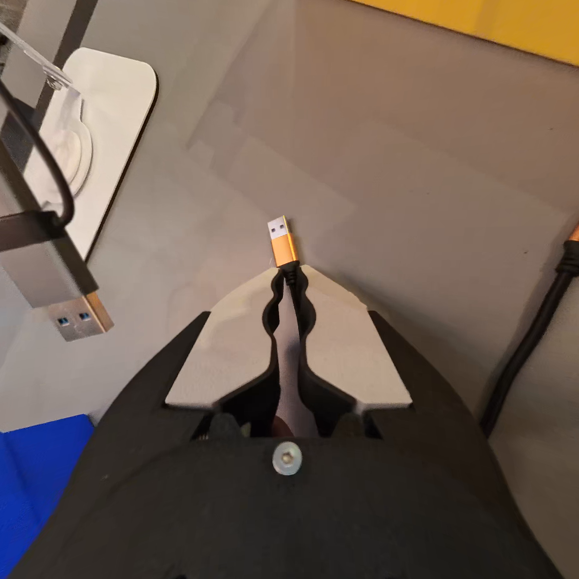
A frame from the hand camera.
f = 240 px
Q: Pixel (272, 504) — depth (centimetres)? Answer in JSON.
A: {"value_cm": 4.3}
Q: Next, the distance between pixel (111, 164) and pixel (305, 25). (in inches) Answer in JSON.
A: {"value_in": 7.6}
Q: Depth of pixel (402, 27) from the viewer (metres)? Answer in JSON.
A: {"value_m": 0.135}
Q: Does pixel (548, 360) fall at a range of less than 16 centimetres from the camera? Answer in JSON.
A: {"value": true}
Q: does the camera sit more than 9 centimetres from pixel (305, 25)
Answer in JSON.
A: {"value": true}
